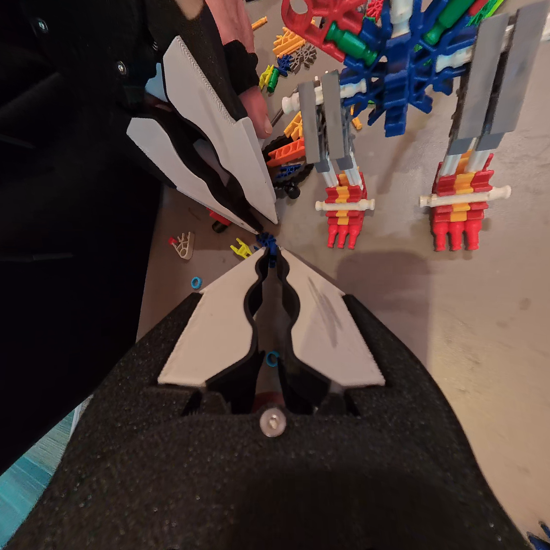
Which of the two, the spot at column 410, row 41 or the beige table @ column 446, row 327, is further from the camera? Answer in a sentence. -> The beige table @ column 446, row 327 sits farther back.
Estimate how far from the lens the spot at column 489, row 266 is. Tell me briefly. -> Depth: 10.9 centimeters.
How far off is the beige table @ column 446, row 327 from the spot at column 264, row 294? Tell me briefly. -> 10.4 centimeters or so.
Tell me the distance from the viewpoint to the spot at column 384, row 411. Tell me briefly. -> Roughly 5.7 centimeters.
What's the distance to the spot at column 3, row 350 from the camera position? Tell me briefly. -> About 15.2 centimeters.
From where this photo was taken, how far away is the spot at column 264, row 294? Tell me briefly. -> Somewhere near 16.2 centimeters.
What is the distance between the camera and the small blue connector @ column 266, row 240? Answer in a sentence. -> It's 16.7 centimeters away.
